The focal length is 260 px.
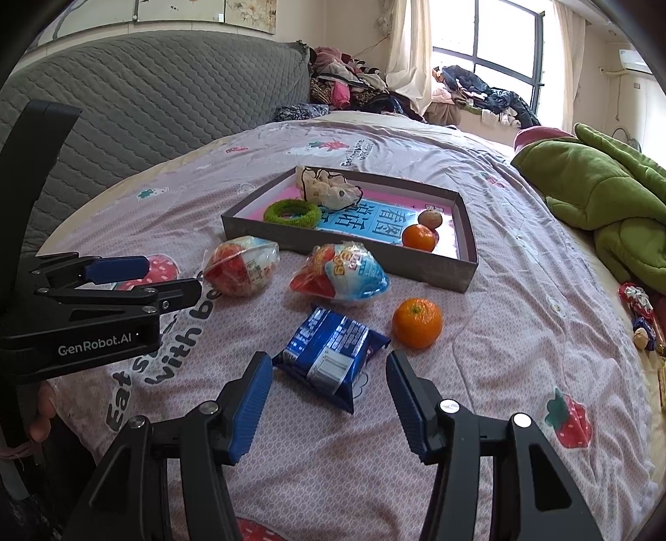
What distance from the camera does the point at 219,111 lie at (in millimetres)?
891

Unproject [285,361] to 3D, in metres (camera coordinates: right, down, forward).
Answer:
(-0.032, 0.060, 0.164)

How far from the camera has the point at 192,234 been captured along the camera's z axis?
327 mm

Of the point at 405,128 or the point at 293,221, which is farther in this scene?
the point at 405,128

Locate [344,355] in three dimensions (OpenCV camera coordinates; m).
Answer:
(0.007, 0.055, 0.164)

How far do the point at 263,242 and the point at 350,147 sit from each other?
1.859 feet

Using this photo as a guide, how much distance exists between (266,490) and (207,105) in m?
1.185

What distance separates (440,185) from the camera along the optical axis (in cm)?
49.3

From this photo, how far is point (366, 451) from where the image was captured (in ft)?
0.439

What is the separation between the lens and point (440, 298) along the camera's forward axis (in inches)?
9.51

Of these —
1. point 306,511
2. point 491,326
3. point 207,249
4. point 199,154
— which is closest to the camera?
point 306,511

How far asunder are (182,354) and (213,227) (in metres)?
0.208

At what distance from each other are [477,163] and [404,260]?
0.650 metres

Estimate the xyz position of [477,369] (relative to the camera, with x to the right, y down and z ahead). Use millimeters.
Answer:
(118, 78, 175)

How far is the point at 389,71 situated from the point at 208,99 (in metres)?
1.961

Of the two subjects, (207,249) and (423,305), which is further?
(207,249)

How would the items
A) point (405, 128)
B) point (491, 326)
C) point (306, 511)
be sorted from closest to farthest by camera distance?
1. point (306, 511)
2. point (491, 326)
3. point (405, 128)

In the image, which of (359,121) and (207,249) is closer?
(207,249)

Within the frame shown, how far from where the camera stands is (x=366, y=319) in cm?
21.4

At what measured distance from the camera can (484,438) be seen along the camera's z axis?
0.061m

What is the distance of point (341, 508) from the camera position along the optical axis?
4.00 inches

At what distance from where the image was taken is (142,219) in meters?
0.365

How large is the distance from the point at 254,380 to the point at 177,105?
40.74 inches
